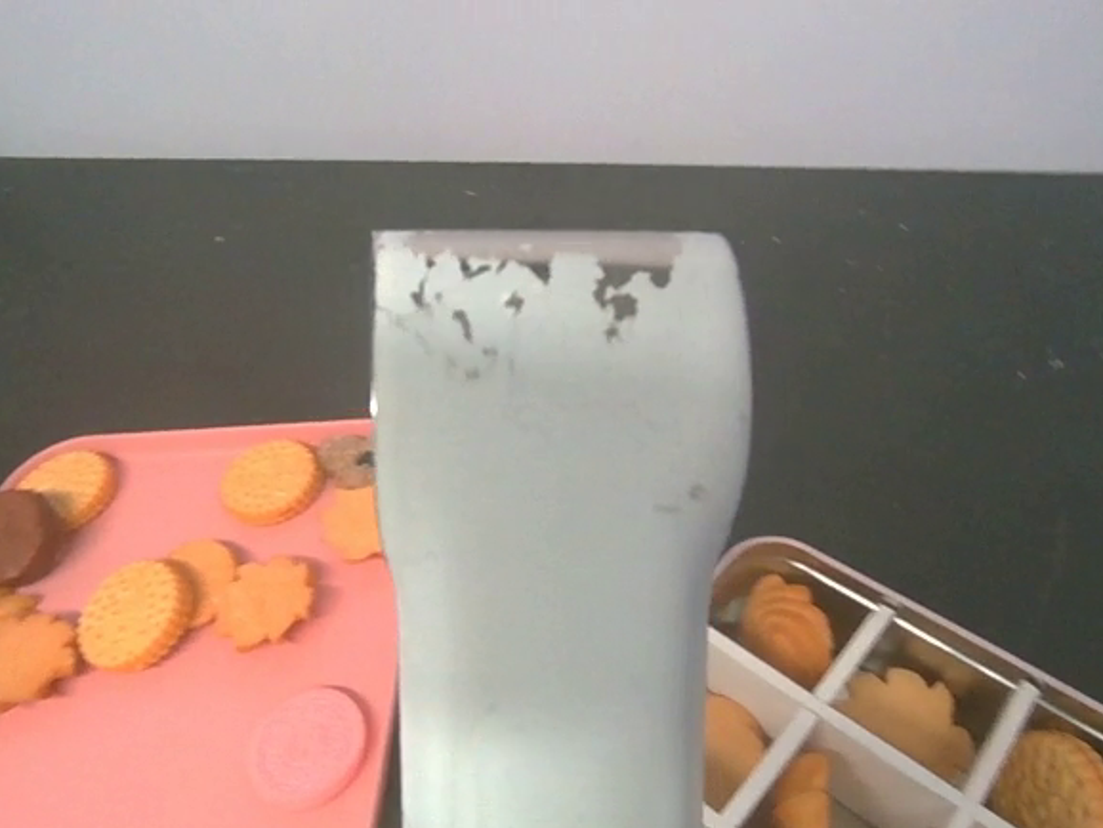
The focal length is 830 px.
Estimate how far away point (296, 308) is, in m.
0.492
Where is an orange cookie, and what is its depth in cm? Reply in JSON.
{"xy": [273, 477], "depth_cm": 38.1}
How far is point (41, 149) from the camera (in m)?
0.732
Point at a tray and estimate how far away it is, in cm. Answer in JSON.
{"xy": [88, 811], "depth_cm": 29.4}
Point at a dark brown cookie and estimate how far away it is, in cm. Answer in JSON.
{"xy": [14, 533], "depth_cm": 36.1}
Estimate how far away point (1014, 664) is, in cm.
23.3
